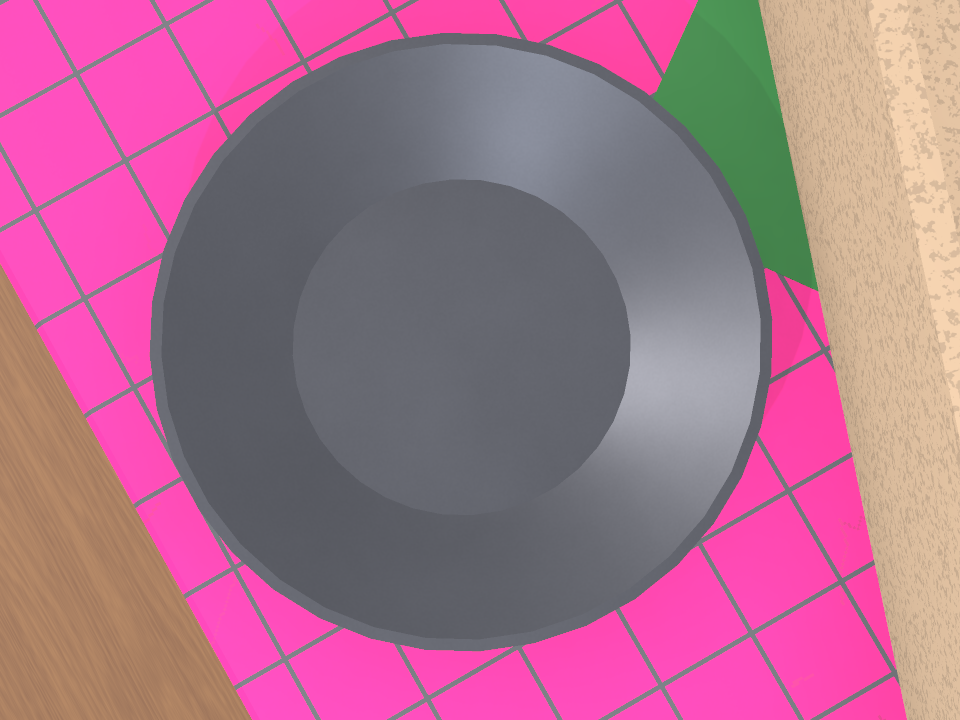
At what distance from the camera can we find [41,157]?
1.847 feet

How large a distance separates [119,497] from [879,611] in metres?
0.809

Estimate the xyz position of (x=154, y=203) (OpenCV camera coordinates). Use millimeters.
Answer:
(-87, -42, 562)

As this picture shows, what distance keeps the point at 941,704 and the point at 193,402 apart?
200mm

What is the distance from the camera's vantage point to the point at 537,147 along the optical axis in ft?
1.816

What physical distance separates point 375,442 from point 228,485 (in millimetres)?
42

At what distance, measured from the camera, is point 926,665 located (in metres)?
0.511

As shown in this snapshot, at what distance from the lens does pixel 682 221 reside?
1.789 ft

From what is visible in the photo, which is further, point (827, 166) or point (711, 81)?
point (711, 81)

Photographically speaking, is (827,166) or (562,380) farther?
(562,380)

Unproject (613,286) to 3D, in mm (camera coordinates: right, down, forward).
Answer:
(35, -20, 556)

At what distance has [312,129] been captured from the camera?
21.50 inches

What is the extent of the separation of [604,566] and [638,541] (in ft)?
0.035

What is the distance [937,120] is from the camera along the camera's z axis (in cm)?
56.2

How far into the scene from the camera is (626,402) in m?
0.552

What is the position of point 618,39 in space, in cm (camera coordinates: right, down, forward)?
(3.7, -8.7, 56.7)

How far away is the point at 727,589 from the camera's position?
21.71 inches

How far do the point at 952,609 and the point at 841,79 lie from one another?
0.124 metres

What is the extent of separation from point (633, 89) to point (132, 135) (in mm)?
135

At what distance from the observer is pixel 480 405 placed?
55.2 cm
